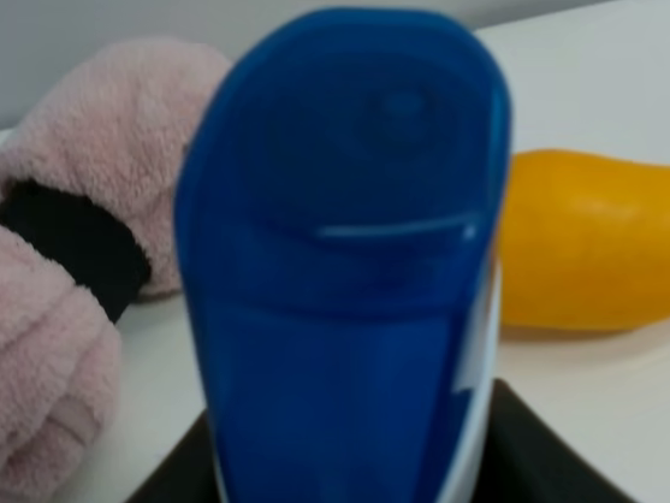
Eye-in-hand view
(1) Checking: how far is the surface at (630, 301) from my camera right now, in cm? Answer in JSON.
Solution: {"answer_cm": 26.6}
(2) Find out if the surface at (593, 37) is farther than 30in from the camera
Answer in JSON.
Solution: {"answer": false}
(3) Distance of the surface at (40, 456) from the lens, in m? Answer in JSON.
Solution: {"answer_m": 0.224}
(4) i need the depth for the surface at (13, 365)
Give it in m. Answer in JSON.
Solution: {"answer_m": 0.216}
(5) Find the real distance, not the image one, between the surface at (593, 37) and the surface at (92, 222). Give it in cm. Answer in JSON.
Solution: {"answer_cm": 31.5}
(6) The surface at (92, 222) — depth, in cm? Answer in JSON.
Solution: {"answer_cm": 25.9}
